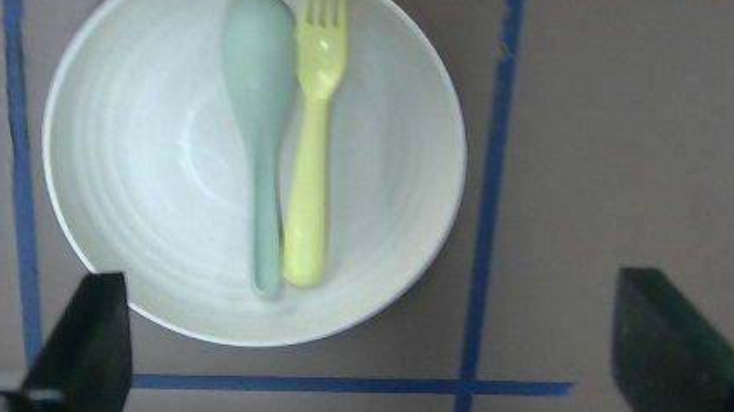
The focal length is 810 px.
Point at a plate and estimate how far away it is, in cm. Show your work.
Position in the image: (146, 168)
Edge pixels: (44, 147), (464, 147)
Apparent size = 464 − 44 = 420 px
True size ≈ 19.7 cm
Distance = focal length × true size / apparent size = 810 × 19.7 / 420 = 38.0 cm
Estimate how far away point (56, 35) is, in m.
0.385
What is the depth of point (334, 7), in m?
0.380
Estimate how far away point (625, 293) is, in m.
0.138
